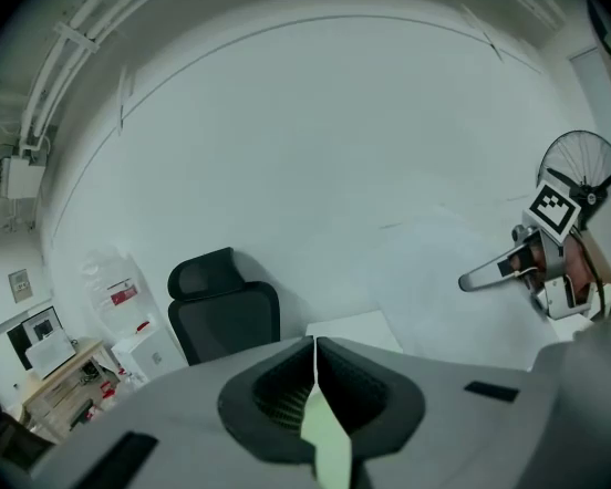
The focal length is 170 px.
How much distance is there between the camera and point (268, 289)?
0.57 m

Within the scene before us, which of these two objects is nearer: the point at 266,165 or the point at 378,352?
the point at 378,352

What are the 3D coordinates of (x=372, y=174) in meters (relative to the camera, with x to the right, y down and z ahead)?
(0.246, -0.264, 0.570)

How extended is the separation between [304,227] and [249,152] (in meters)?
0.37

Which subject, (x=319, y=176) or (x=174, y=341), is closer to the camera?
(x=319, y=176)

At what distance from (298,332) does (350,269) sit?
1.213ft

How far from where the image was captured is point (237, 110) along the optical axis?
573mm

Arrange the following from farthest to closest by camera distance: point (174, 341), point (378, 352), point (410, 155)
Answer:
point (174, 341) → point (410, 155) → point (378, 352)

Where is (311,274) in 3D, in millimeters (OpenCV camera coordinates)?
(23, 120, 648)

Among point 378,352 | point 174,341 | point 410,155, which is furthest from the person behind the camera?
point 174,341

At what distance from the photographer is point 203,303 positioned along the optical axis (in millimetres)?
607

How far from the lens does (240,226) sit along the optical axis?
0.65m

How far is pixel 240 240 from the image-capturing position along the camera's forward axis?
0.66 meters

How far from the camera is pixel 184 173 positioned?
0.63 metres

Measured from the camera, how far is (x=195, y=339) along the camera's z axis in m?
0.59

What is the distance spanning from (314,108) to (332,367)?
2.491ft

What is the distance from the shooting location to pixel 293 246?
637 mm

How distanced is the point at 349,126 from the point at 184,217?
2.579 ft

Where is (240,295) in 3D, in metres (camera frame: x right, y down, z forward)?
(-0.243, 0.191, 0.590)

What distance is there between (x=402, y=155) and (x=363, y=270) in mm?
479

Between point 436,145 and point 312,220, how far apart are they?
0.61 m

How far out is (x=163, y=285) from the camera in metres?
0.74

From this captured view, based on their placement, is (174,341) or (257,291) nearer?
(257,291)
